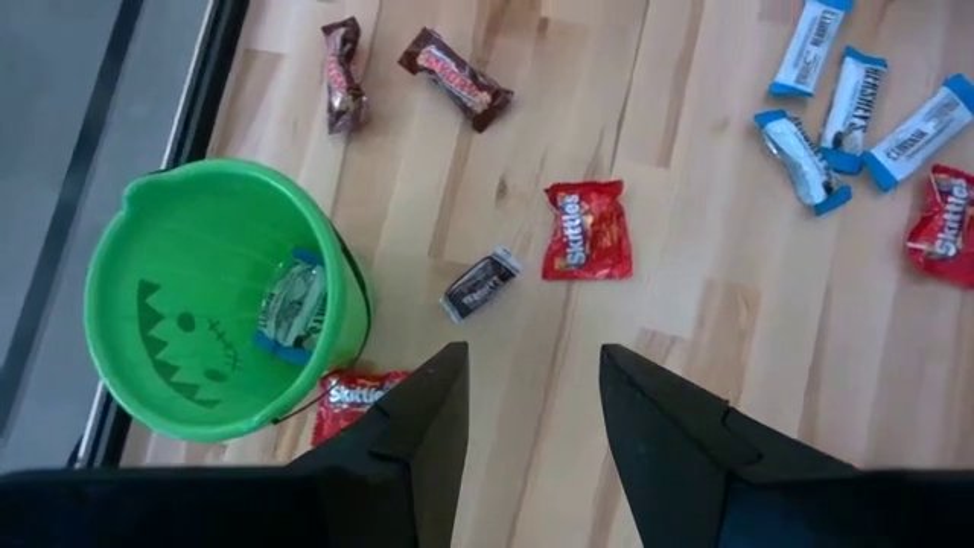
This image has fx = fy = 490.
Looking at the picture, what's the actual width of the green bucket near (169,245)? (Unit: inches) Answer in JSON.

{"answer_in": 6.6}

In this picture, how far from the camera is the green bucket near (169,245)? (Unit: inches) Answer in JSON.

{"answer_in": 13.2}

